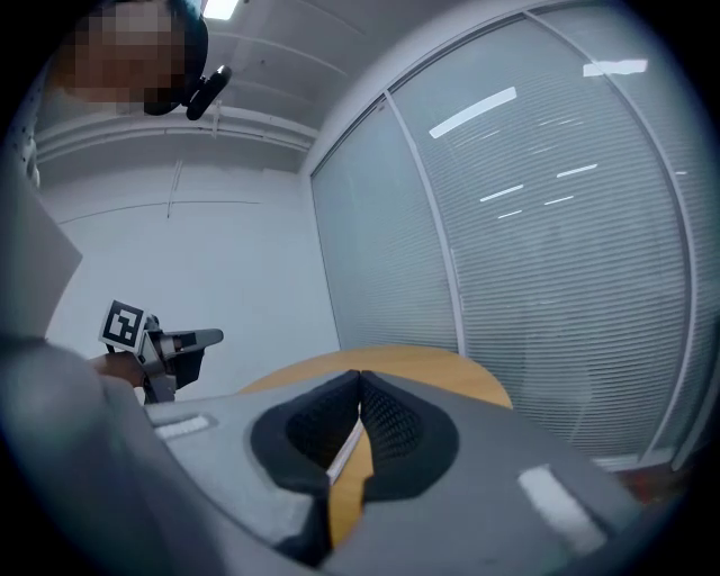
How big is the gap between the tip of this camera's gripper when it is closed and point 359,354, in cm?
86.2

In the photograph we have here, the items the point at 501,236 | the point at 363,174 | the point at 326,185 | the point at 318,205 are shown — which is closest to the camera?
the point at 501,236

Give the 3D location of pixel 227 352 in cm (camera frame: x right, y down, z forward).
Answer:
(-110.7, 54.5, 115.0)

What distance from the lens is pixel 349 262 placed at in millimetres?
1314

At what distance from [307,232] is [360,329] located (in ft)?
3.984

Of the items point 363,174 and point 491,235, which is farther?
point 363,174

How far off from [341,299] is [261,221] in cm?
116.1

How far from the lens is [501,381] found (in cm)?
58.1

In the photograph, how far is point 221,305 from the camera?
3.905ft

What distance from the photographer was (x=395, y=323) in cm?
103.2

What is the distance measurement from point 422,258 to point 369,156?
2.715 feet

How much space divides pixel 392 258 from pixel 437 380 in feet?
2.301

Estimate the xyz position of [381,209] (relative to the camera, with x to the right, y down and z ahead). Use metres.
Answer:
(0.133, -0.491, 1.015)

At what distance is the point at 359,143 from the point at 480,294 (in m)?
1.330

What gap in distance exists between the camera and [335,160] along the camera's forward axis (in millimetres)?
1313

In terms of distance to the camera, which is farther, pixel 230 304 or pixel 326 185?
pixel 326 185

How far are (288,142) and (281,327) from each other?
1.973m

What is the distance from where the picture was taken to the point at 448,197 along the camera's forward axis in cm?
69.9

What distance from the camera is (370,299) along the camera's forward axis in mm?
1179

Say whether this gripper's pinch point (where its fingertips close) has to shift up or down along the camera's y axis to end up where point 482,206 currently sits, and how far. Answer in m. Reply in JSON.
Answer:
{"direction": "up", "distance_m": 0.400}

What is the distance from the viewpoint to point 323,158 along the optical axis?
55.50 inches

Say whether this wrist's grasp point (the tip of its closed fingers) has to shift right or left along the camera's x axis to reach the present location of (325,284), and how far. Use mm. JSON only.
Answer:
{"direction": "left", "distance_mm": 325}

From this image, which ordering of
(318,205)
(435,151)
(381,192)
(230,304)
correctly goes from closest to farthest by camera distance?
(435,151)
(381,192)
(230,304)
(318,205)

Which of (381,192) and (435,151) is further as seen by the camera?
(381,192)

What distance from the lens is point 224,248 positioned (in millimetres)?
1273

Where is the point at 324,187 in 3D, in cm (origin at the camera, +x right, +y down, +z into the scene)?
(-34.9, -96.3, 147.7)

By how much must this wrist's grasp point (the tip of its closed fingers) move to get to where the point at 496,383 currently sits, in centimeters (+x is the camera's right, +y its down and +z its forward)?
(41.3, 23.3, 28.0)
